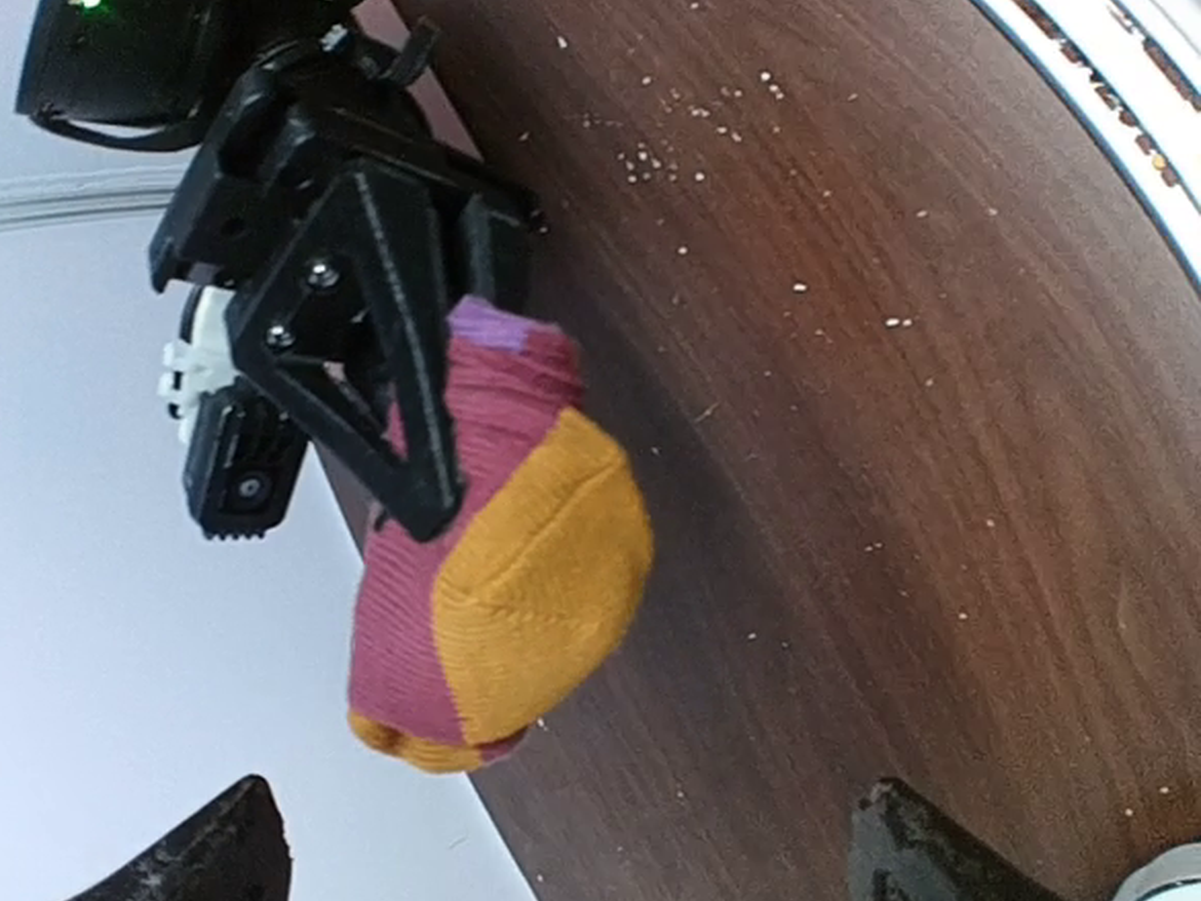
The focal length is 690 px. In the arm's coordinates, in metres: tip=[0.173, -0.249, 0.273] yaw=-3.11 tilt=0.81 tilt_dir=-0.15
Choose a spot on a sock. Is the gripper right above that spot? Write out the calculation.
Sock: pixel (491, 618)
Going straight down, the gripper lands at: (995, 474)
Gap right in the image ≈ -0.037 m
Gap up in the image ≈ 0.016 m (measured parallel to the ground, though from here the point appears below the landing spot)
Image right, in the arm's axes = (cos(yaw), sin(yaw)) = (cos(-3.11), sin(-3.11)) = (-1.000, -0.032)
Image up, in the arm's axes = (-sin(yaw), cos(yaw)) = (0.032, -1.000)
Move = gap right · image right + gap up · image up = -0.037 · (-1.000, -0.032) + 0.016 · (0.032, -1.000) = (0.038, -0.015) m
New position = tip + move = (0.173, -0.249) + (0.038, -0.015) = (0.211, -0.264) m
Length of the move = √(0.038² + (-0.015)²) = 0.041 m
Lined up (within 0.02 m)? 0.041 ≥ 0.02, so no
